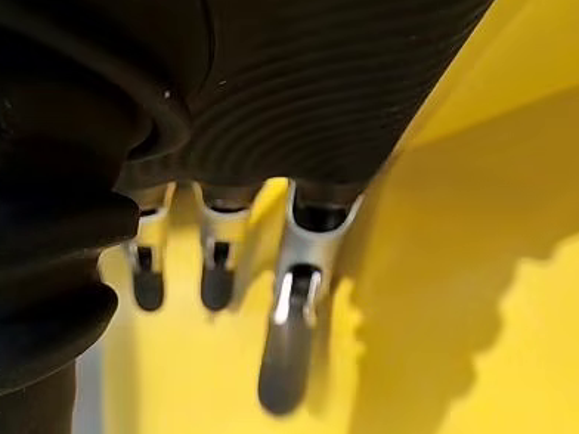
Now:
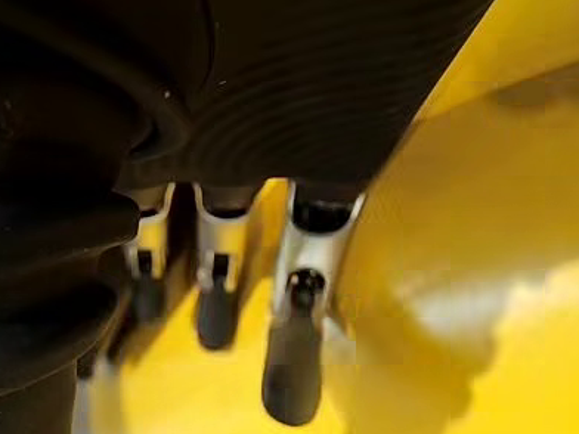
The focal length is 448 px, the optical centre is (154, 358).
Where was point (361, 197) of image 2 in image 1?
on the gripper
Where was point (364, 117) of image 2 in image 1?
on the gripper
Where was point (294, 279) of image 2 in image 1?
on the gripper
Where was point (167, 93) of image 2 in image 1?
on the gripper
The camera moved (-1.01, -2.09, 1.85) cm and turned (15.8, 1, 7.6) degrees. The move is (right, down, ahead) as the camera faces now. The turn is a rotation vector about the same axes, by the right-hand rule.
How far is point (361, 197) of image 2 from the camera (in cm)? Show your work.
In image 1: it moves with the camera, so can't triangulate
Estimated depth ≈ 10.4 cm
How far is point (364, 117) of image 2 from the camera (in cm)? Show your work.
In image 1: it moves with the camera, so can't triangulate
Estimated depth ≈ 6.1 cm
